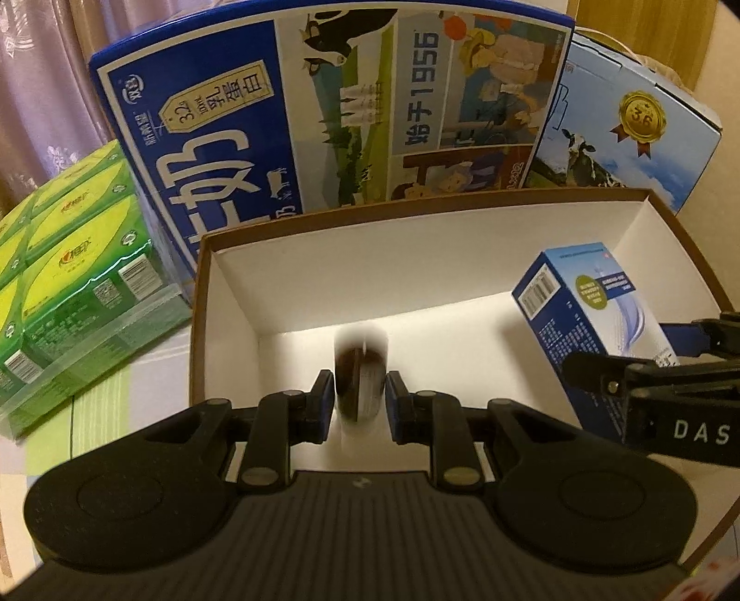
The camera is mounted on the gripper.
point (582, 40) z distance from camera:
0.203 m
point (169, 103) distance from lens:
0.132 m
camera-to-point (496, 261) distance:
0.243 m
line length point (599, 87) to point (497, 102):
0.134 m
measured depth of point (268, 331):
0.260 m
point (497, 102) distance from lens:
0.186 m
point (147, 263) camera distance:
0.206 m
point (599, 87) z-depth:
0.207 m
